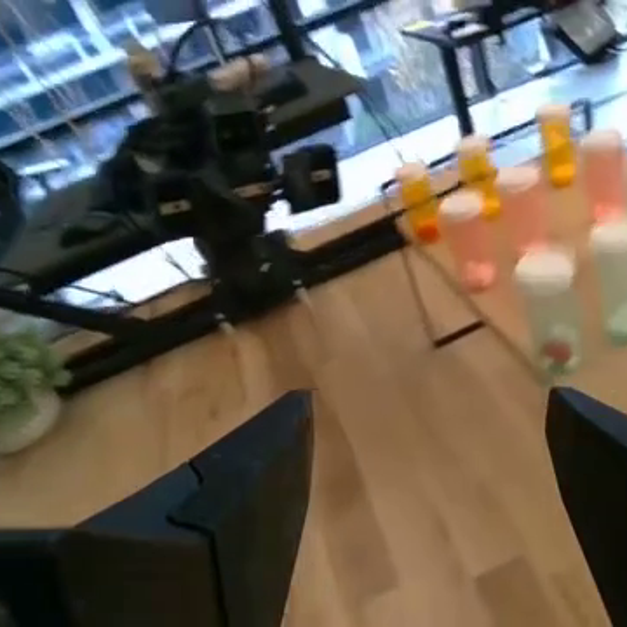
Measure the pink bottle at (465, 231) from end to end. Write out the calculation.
True span ≈ 6.5 cm
Endpoints: (457, 191), (477, 290)
Span in the image = √((477 - 457)² + (290 - 191)²) = 101 px
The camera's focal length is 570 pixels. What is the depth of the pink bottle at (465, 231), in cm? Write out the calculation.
Distance from the camera = focal length × true span / span in the image = 570 × 6.5 / 101 = 36.7 cm
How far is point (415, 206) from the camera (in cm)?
42.5
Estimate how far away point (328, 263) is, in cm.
76.9
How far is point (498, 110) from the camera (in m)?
3.632
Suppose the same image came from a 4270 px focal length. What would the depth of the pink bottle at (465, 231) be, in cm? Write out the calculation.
Distance from the camera = focal length × true span / span in the image = 4270 × 6.5 / 101 = 274.8 cm
